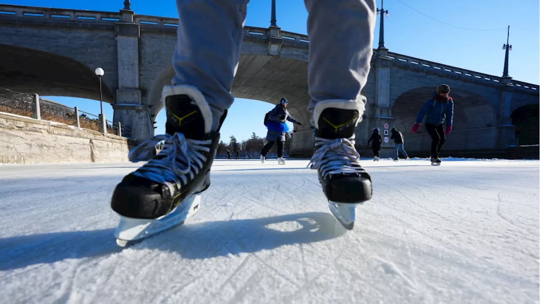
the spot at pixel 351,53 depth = 0.57 m
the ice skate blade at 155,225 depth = 0.48 m
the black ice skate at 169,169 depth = 0.49 m
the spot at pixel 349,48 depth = 0.57 m
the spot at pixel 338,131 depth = 0.57 m
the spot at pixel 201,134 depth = 0.53 m
